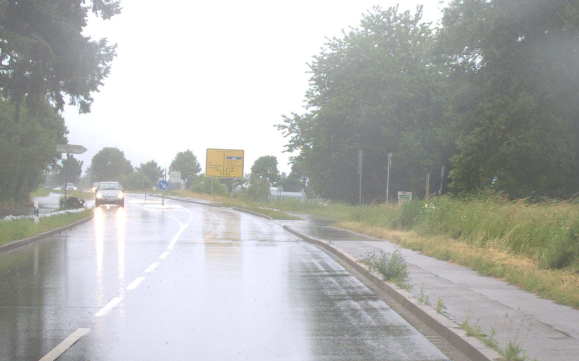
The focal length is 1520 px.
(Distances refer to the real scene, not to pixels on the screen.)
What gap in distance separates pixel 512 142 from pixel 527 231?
43.1m

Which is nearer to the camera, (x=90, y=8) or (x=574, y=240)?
(x=574, y=240)

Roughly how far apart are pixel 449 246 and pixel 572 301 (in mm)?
14224

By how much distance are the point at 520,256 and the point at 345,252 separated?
831 centimetres

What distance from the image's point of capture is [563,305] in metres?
18.3

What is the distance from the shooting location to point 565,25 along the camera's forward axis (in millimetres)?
69037

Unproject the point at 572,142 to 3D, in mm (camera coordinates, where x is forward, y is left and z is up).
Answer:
(67170, -12492, 1676)

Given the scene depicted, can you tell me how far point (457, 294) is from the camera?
1988 centimetres

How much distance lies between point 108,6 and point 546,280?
127 ft

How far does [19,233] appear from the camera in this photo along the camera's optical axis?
36526 millimetres

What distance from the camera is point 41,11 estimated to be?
5627cm

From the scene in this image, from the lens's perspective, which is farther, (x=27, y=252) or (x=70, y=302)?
(x=70, y=302)

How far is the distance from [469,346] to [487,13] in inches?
2311

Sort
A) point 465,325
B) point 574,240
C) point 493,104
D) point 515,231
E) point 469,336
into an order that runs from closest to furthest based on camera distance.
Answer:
point 469,336
point 465,325
point 574,240
point 515,231
point 493,104

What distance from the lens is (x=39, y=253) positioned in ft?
128

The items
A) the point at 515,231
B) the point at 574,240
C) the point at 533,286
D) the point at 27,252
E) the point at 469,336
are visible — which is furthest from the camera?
the point at 27,252

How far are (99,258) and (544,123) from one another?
813 inches

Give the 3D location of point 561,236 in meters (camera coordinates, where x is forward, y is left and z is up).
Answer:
(25.95, -4.65, -0.95)

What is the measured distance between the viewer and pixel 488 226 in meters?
32.7

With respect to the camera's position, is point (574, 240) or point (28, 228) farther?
point (28, 228)

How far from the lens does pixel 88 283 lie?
6110 cm

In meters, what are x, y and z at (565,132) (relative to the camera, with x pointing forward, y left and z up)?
(67.80, -12.31, 2.11)

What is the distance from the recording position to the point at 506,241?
97.5ft
